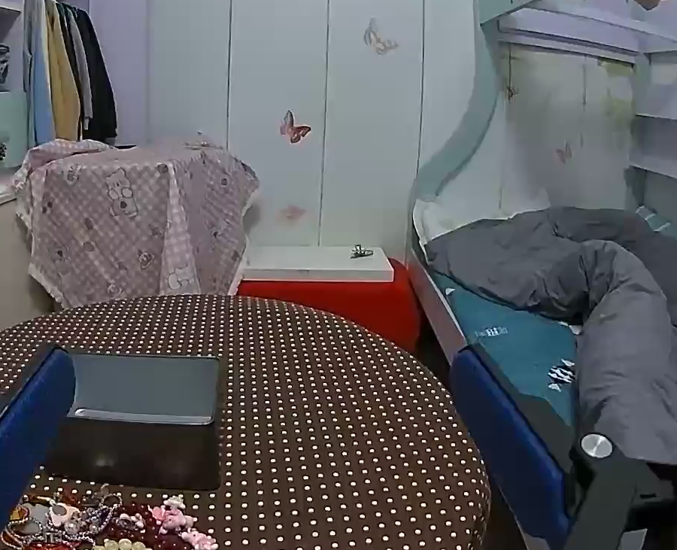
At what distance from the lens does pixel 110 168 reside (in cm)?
108.2

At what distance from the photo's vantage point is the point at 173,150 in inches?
52.74

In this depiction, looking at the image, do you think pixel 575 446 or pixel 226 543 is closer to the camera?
pixel 575 446

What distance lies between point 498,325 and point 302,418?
36.05 inches

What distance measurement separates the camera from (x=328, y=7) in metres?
1.60

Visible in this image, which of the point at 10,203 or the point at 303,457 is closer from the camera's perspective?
the point at 303,457

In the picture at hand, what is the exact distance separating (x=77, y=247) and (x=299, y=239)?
952 millimetres

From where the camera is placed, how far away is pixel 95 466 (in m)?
0.29

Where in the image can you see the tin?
(143, 416)

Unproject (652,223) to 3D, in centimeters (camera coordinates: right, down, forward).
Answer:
(138.4, -16.7, 168.6)

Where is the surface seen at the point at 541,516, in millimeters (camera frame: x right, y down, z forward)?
(41, 47, 76)

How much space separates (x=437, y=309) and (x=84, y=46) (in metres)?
1.51

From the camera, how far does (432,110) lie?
1766mm

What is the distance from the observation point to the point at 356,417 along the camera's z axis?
16.38 inches

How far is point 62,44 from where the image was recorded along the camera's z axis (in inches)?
46.35

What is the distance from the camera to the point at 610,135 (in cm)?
182.7

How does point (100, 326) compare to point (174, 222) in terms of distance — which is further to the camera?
point (174, 222)

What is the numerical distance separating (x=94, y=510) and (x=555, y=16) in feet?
7.01
